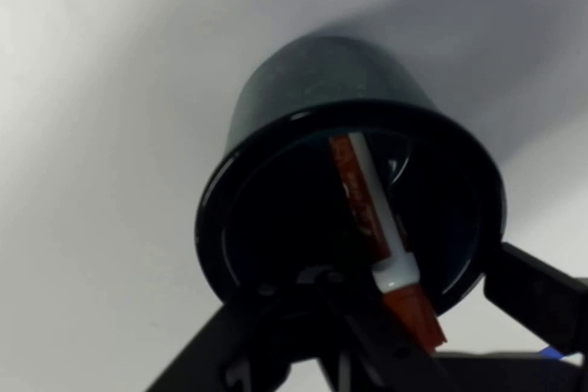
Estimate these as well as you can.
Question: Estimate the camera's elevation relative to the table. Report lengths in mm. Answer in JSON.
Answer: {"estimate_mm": 206}

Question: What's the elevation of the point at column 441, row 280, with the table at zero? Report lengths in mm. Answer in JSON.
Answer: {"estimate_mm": 84}

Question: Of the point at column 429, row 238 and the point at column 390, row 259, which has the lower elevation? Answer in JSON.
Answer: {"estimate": "point at column 429, row 238"}

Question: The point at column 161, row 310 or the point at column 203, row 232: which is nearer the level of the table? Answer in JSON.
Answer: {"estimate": "point at column 161, row 310"}

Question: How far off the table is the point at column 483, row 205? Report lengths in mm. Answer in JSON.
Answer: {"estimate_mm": 89}

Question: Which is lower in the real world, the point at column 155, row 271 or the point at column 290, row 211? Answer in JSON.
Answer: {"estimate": "point at column 155, row 271"}

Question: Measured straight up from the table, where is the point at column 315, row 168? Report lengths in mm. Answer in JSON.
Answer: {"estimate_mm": 27}

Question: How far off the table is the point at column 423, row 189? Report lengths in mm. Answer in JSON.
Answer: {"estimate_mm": 42}

